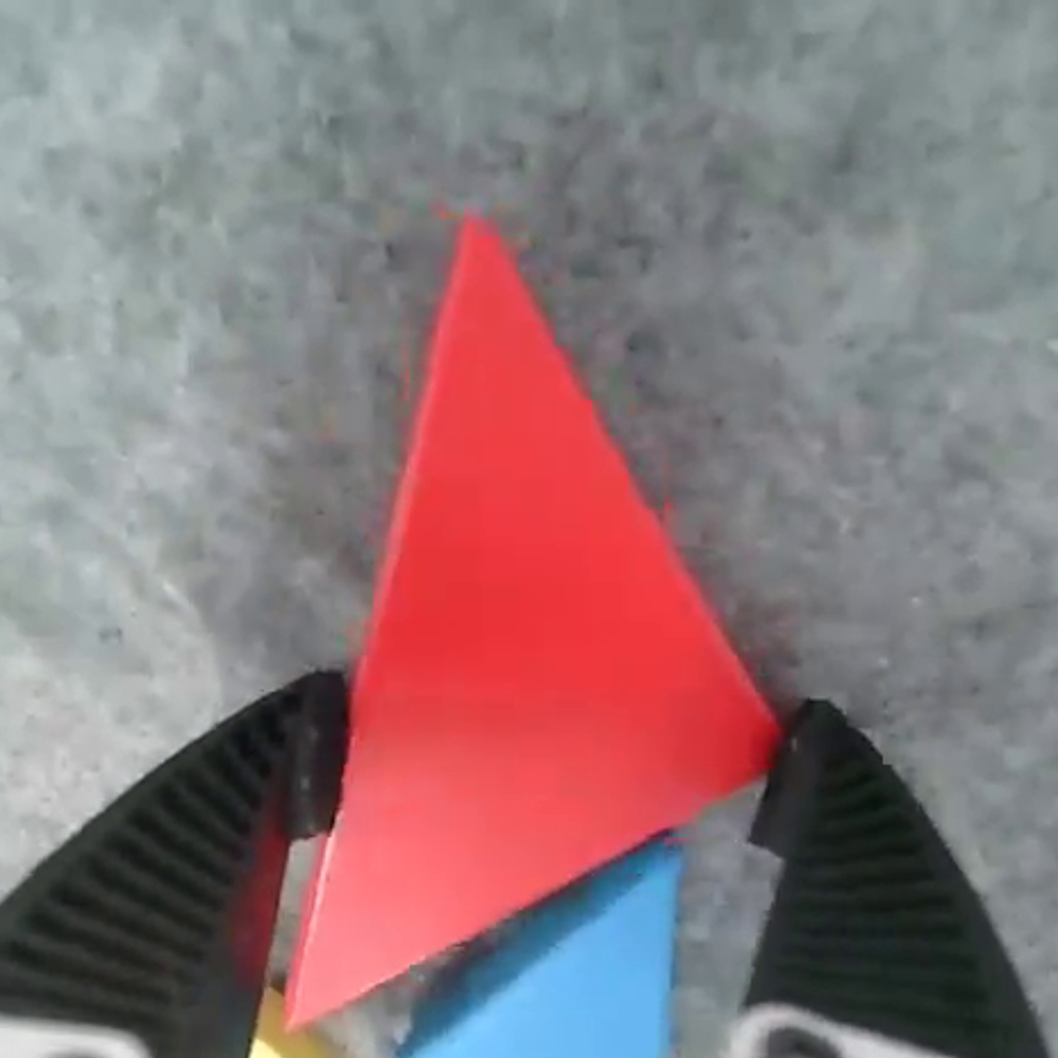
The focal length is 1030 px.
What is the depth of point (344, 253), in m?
0.107
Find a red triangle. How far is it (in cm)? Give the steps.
Pixel: (558, 704)
Endpoints: (371, 618), (770, 712)
Size in pixels = √((770 - 371)² + (712 - 618)²) = 410 px
Physical size ≈ 4.5 cm
Depth = focal length · physical size / size in pixels = 1030 · 4.5 / 410 = 11.3 cm
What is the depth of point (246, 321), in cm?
11.0
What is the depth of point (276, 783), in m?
0.104
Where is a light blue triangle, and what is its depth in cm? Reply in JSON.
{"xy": [569, 990], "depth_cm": 12.6}
